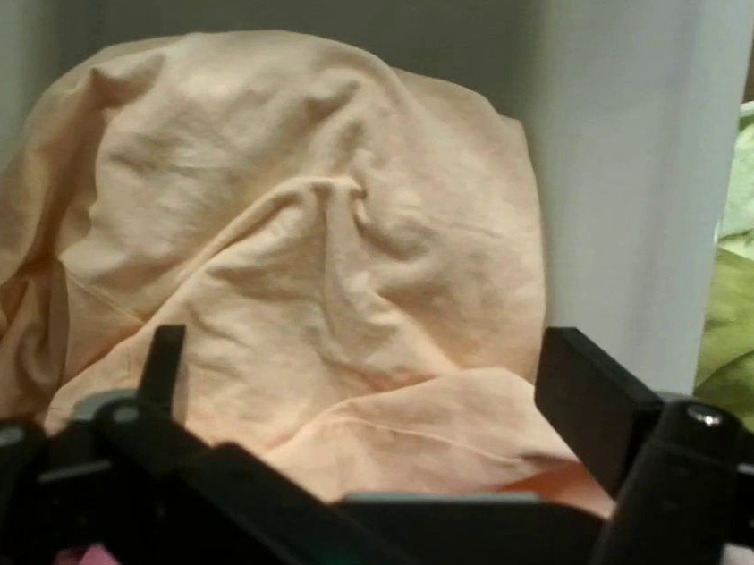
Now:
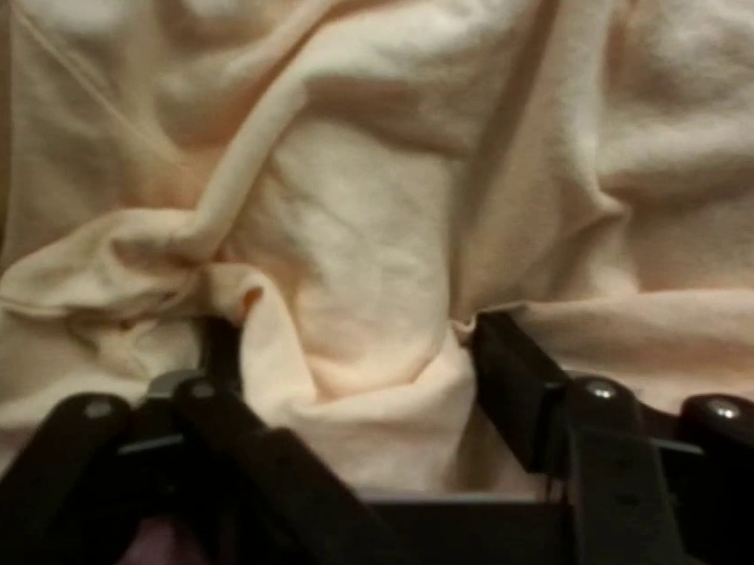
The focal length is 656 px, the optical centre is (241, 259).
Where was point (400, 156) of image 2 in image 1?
[275, 301]
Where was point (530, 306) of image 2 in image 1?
[361, 363]
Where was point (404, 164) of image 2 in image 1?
[278, 304]
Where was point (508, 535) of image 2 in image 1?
on the gripper
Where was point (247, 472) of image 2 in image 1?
on the gripper
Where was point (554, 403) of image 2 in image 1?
on the gripper
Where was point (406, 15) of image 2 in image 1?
[260, 240]
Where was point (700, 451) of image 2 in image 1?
on the gripper
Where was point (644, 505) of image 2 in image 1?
on the gripper
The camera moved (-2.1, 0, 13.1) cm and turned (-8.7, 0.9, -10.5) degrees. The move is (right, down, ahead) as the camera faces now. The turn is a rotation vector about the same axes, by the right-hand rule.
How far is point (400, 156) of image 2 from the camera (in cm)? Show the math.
In image 1: (275, 301)
Lens distortion: small
Corrected for the turn = (275, 301) rotated by (8.7, -0.9, 10.5) degrees = (266, 206)
Disparity in x = 266 - 400 = -134 px
Pixels from centre = 266 - 241 = 25 px
Depth = (focal length * move right - pixels from centre * move ahead) / disparity = (656 * (-2.1) - 25 * 13.1) / (-134) = (-1377.6 - 327.5) / (-134) = -1705.1 / (-134) = 12.7 cm
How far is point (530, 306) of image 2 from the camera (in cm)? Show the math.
In image 1: (361, 363)
Lens distortion: small
Corrected for the turn = (361, 363) rotated by (8.7, -0.9, 10.5) degrees = (337, 282)
Disparity in x = 337 - 530 = -193 px
Pixels from centre = 337 - 241 = 96 px
Depth = (focal length * move right - pixels from centre * move ahead) / disparity = (656 * (-2.1) - 96 * 13.1) / (-193) = (-1377.6 - 1257.6) / (-193) = -2635.2 / (-193) = 13.7 cm
